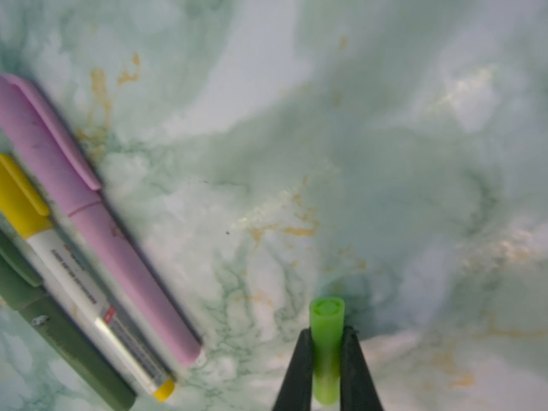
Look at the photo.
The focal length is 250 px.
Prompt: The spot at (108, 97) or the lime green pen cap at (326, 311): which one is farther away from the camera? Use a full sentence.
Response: Checking the spot at (108, 97) against the lime green pen cap at (326, 311), the farther from the camera turns out to be the spot at (108, 97).

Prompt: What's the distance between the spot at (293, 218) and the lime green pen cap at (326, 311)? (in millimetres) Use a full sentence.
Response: The distance from the spot at (293, 218) to the lime green pen cap at (326, 311) is 32 millimetres.

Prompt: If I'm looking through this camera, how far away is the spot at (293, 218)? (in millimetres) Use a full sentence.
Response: The spot at (293, 218) has a depth from the camera of 89 millimetres.

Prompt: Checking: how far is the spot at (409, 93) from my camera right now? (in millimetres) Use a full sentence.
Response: The distance between the lens and the spot at (409, 93) is 62 millimetres.

